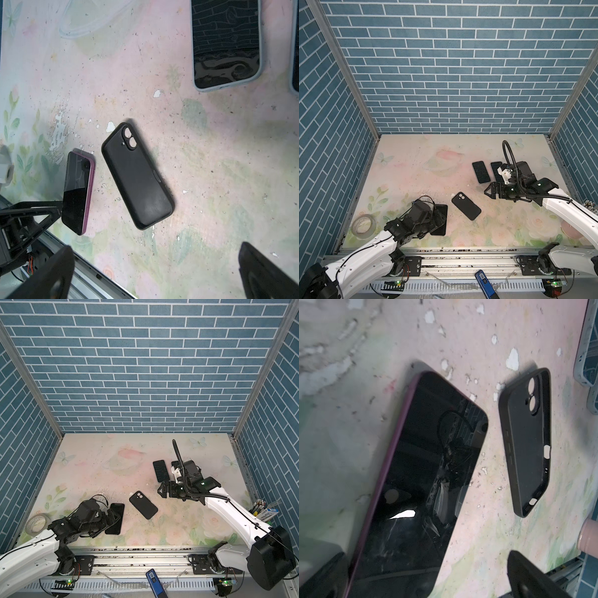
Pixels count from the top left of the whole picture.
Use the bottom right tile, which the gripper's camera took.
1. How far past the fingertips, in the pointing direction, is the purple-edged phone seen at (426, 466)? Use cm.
Roughly 3.5cm.
